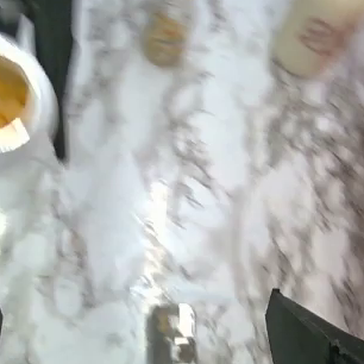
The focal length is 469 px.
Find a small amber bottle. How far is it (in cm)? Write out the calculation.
Position in the image: (174, 4)
Edges: (153, 11), (190, 22)
Apparent size = sqrt((190 - 153)^2 + (22 - 11)^2) = 39 px
Physical size ≈ 4.0 cm
Depth = focal length * physical size / apparent size = 469 * 4.0 / 39 = 48.1 cm
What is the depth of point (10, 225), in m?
0.456
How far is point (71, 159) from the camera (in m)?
0.486
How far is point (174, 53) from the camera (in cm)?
52.0
